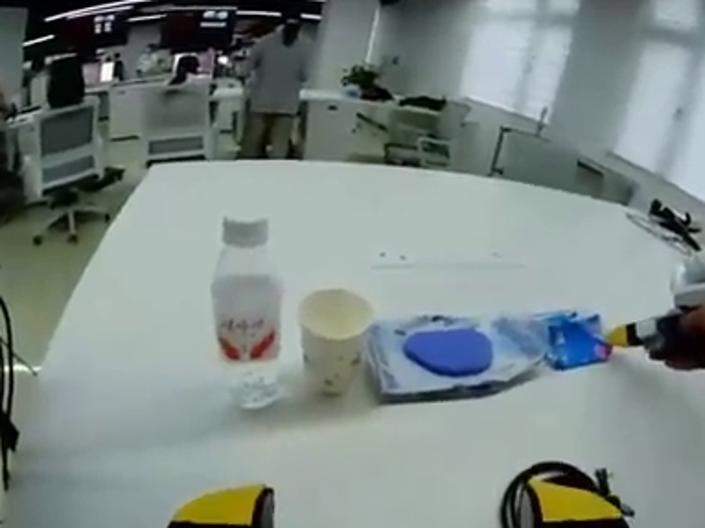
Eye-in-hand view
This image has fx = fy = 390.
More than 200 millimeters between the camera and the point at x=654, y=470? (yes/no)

Yes

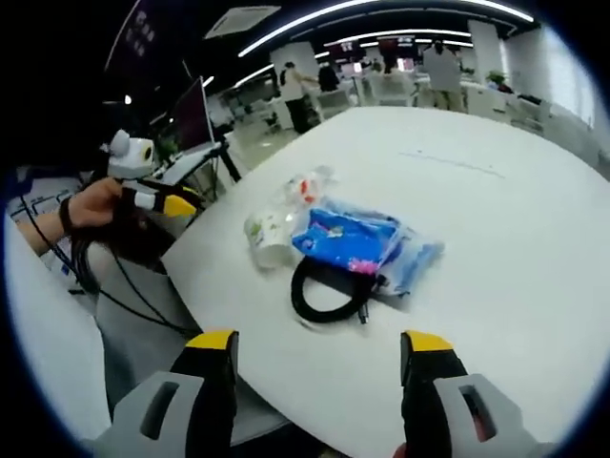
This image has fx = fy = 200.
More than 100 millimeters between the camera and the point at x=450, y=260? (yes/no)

Yes

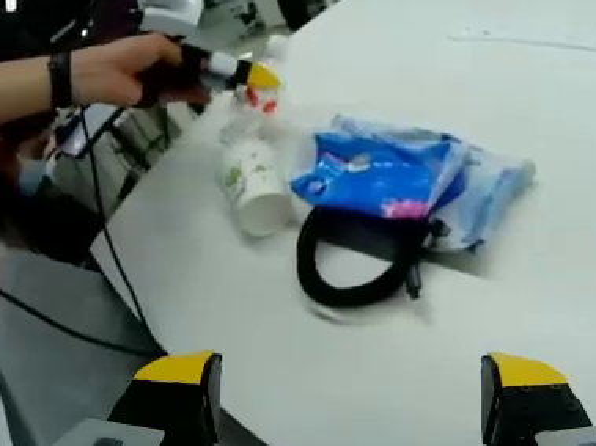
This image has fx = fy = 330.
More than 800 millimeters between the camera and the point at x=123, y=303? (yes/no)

No

